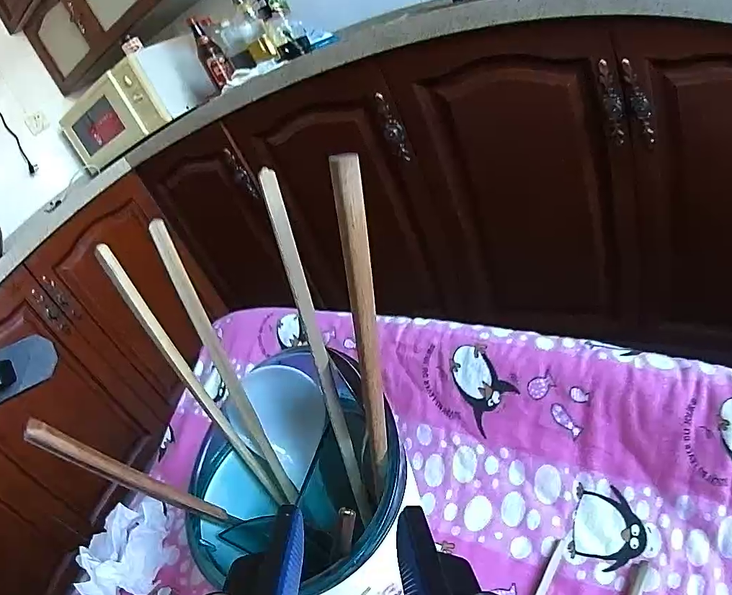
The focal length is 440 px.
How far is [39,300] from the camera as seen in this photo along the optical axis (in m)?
0.897

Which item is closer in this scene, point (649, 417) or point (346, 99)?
point (649, 417)

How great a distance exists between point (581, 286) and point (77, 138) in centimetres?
169.4

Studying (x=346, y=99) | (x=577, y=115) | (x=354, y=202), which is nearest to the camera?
(x=354, y=202)

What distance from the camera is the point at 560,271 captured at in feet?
2.819

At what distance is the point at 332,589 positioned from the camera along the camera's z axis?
149 mm

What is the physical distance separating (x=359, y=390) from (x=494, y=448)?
14.6 centimetres

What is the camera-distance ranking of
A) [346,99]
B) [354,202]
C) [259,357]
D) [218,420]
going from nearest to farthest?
[354,202] → [218,420] → [259,357] → [346,99]

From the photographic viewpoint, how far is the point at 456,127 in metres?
0.762

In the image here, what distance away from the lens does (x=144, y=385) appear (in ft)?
3.778

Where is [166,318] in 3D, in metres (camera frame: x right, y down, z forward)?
(-0.588, 0.042, 1.231)

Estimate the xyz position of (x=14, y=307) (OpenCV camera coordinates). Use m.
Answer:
(-0.841, -0.034, 0.837)

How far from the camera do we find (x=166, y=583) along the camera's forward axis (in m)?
0.283

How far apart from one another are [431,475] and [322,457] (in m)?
0.107

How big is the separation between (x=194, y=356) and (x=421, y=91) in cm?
102.5

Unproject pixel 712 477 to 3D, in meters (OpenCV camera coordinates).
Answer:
(0.212, 0.090, 0.191)

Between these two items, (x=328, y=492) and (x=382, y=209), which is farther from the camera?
(x=382, y=209)

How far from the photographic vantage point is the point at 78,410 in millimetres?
964

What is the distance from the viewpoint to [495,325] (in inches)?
40.61

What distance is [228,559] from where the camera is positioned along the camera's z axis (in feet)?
0.613

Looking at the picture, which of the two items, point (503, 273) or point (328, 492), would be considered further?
point (503, 273)

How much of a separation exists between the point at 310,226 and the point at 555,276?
0.571m

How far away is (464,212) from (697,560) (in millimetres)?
770
